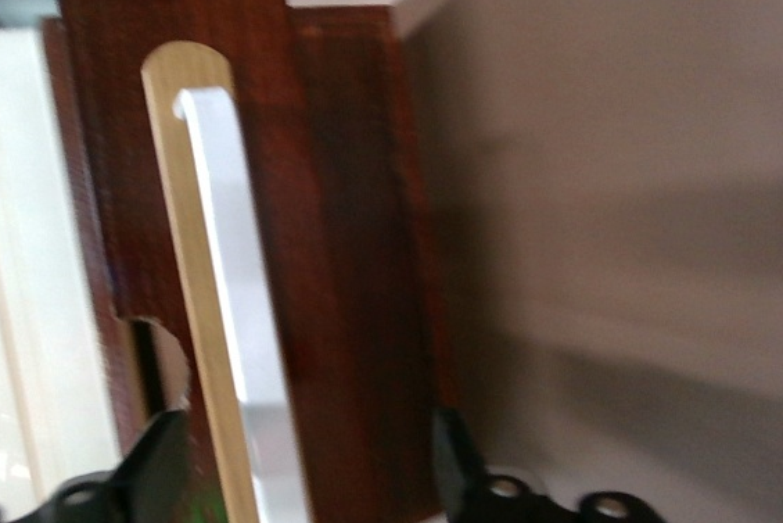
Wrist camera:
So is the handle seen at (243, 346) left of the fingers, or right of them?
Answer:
Left.
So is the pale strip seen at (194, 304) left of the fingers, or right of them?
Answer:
Left.
